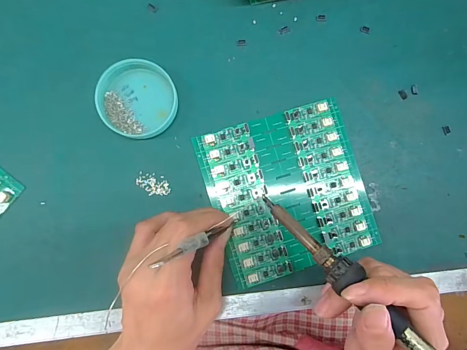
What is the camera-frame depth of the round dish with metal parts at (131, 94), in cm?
27.3
